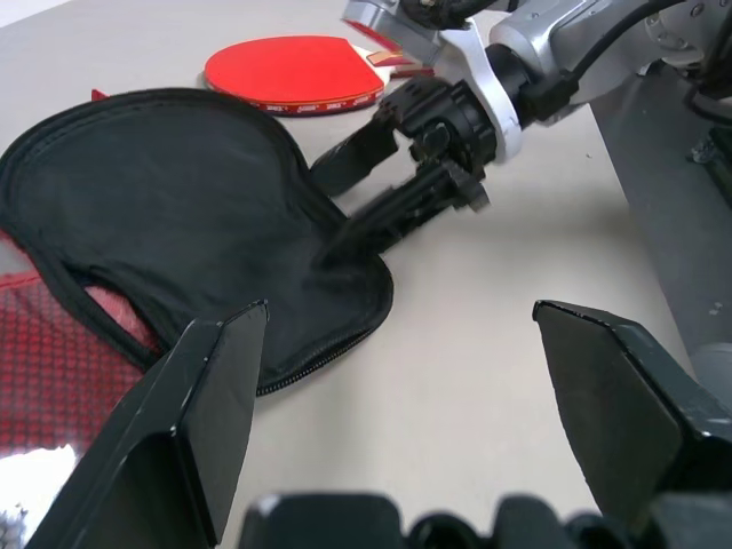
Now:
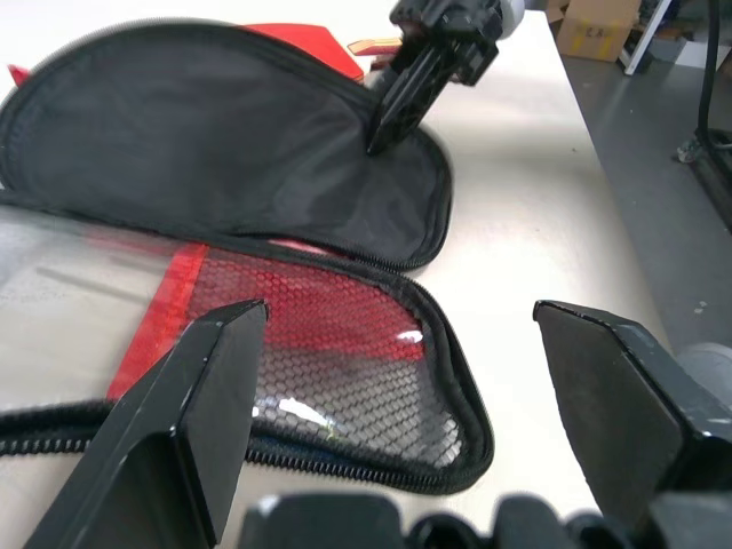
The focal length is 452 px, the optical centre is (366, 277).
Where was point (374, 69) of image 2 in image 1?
[393, 82]
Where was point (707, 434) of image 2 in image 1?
on the gripper
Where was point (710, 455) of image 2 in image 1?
on the gripper
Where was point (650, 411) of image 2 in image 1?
on the gripper
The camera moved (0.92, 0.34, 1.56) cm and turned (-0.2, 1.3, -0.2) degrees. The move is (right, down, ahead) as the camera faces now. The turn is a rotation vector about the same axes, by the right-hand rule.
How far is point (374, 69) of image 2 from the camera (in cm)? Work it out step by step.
Match in image 1: (393, 82)
Lens distortion: small
Without the rotation = (393, 82) rotated by (0.2, -1.3, 0.2) degrees = (383, 80)
Shift in y = 80 - 69 = 11 px
Pixels from centre = 80 - 277 = -197 px
Depth = (focal length * move down - pixels from centre * move ahead) / shift = (452 * 0.34 - (-197) * 1.56) / 11 = (153.68 - (-307.32)) / 11 = 461 / 11 = 41.9 cm
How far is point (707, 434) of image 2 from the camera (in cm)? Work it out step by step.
Match in image 1: it moves with the camera, so can't triangulate
Depth: about 5.8 cm
